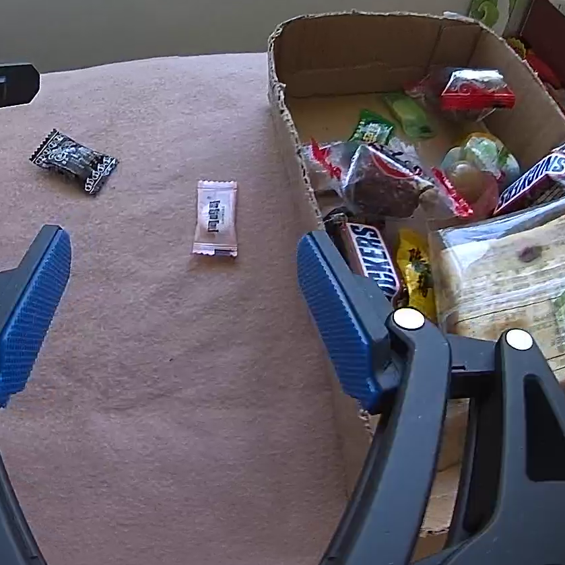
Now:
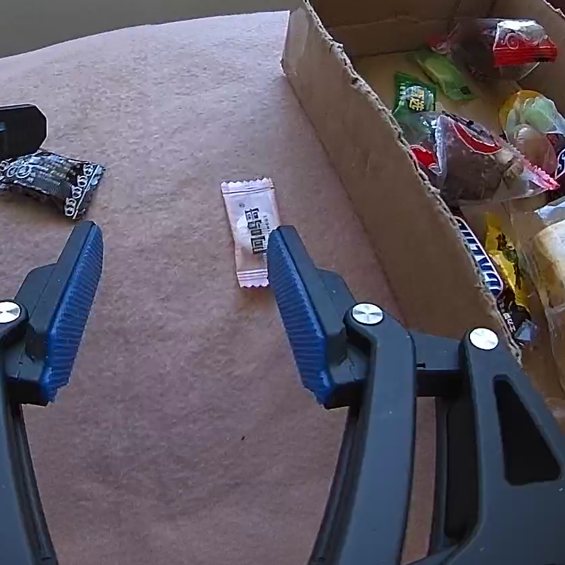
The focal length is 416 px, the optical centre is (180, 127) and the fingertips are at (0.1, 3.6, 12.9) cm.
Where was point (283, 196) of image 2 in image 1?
[242, 196]
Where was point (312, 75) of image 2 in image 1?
[273, 108]
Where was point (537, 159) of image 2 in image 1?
[472, 192]
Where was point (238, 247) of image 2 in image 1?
[199, 226]
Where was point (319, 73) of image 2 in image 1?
[274, 107]
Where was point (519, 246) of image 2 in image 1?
[431, 260]
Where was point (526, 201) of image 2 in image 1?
[437, 223]
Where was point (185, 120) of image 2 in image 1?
[183, 133]
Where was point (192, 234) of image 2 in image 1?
[169, 213]
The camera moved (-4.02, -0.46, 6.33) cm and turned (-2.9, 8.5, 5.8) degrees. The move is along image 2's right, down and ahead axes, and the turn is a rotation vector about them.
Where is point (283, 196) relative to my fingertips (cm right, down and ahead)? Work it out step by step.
Match in image 1: (242, 196)
Lens distortion: small
Corrected for the turn = (242, 196) rotated by (2.9, -8.5, -5.8) degrees = (185, 170)
Shift in x = 185 − 283 = -98 px
Pixels from centre = 185 − 180 = 5 px
Depth = (focal length × move right − pixels from centre × move ahead) / shift = (416 × (-4.02) − 5 × 6.33) / (-98) = (-1672.32 − 31.65) / (-98) = -1703.97 / (-98) = 17.4 cm
Right of the camera ≈ 4.4 cm
Down from the camera ≈ 3.0 cm
Offset = (right, down, depth) − fingertips = (4.4, 3.0, 17.4) − (0.1, 3.6, 12.9) = (4.3, -0.6, 4.5) cm
Between the fingers? no
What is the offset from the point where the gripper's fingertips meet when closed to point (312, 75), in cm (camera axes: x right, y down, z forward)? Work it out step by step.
Match in image 1: (273, 108)
Lens distortion: small
Corrected for the turn = (273, 108) rotated by (2.9, -8.5, -5.8) degrees = (207, 81)
Shift in x = 207 − 312 = -105 px
Pixels from centre = 207 − 180 = 27 px
Depth = (focal length × move right − pixels from centre × move ahead) / shift = (416 × (-4.02) − 27 × 6.33) / (-105) = (-1672.32 − 170.91) / (-105) = -1843.23 / (-105) = 17.6 cm
Right of the camera ≈ 5.7 cm
Down from the camera ≈ -2.3 cm
Offset = (right, down, depth) − fingertips = (5.7, -2.3, 17.6) − (0.1, 3.6, 12.9) = (5.6, -5.9, 4.7) cm
Between the fingers? no
